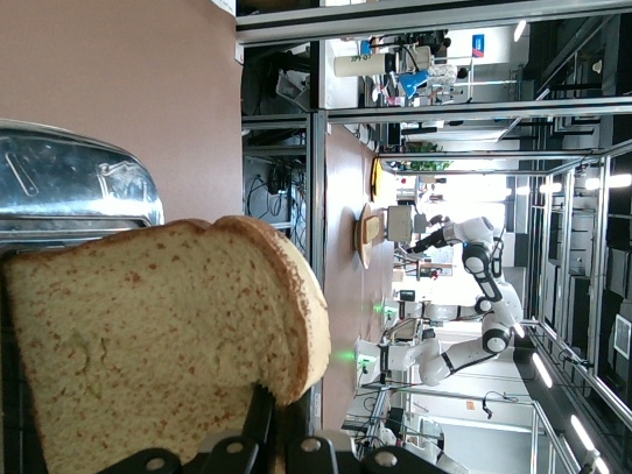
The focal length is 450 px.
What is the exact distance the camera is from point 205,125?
2.248 feet

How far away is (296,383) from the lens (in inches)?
5.56

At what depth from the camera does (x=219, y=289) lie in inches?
6.05

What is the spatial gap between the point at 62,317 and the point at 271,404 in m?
0.097

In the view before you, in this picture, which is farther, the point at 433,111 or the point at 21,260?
the point at 433,111

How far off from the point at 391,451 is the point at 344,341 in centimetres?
179.8

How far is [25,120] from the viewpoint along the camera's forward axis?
385 millimetres

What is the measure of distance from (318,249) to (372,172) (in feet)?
3.469

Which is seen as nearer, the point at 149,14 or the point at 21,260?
the point at 21,260

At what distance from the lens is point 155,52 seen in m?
0.564

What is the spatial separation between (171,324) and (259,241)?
0.157ft

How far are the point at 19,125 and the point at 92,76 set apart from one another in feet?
1.020

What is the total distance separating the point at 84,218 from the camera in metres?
0.219

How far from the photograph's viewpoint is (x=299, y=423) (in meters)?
0.131

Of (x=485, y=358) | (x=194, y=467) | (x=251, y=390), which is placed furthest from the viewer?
(x=485, y=358)

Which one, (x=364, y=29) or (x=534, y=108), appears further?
(x=534, y=108)

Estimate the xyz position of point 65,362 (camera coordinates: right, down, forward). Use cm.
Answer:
(-10.2, 5.2, 18.2)

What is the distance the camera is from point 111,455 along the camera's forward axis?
7.10 inches

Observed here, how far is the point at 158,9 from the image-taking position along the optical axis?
0.565m

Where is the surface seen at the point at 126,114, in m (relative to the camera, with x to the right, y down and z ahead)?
(-0.215, -0.139, 0.511)

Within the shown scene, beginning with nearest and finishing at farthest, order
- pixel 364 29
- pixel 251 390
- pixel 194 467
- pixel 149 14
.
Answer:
1. pixel 194 467
2. pixel 251 390
3. pixel 149 14
4. pixel 364 29

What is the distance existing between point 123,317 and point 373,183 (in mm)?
2320

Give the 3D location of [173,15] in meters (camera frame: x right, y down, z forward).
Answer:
(-0.188, -0.292, 0.596)
